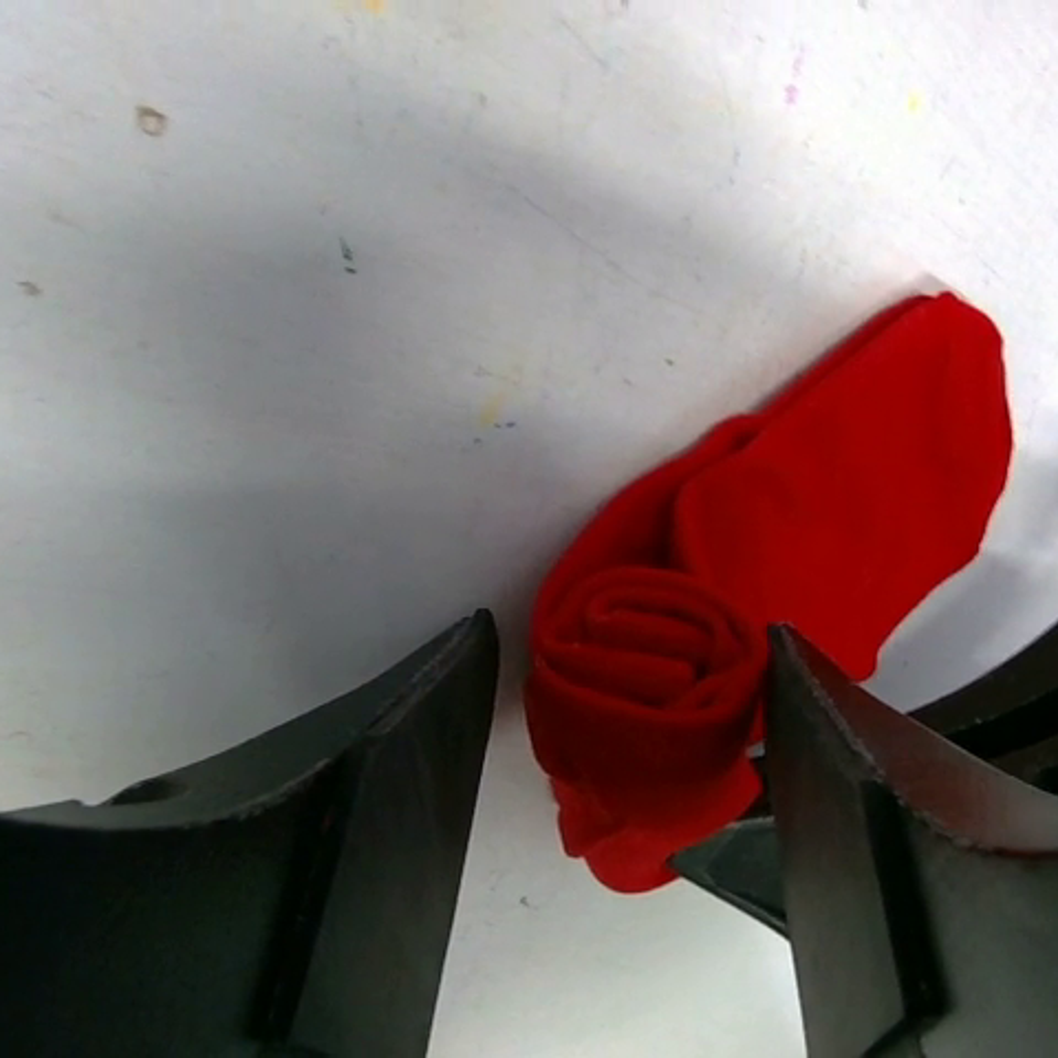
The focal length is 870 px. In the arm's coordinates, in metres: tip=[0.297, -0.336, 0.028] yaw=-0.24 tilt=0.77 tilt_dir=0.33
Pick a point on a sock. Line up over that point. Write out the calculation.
Sock: at (649, 651)
Spot straight below the gripper: (623, 637)
Offset right in the image: about 0.000 m
Offset up in the image: about 0.002 m
Image right, in the arm's axes = (cos(yaw), sin(yaw)) = (cos(-0.24), sin(-0.24)) = (0.971, -0.238)
Image up, in the arm's axes = (-sin(yaw), cos(yaw)) = (0.238, 0.971)
Move = offset right * image right + offset up * image up = 0.000 * (0.971, -0.238) + 0.002 * (0.238, 0.971) = (0.000, 0.002) m
Goal = tip + move = (0.297, -0.336) + (0.000, 0.002) = (0.297, -0.334) m
Distance to move = sqrt(0.000^2 + 0.002^2) = 0.002 m
Lined up before moving (within 0.02 m)? 0.002 < 0.02, so yes
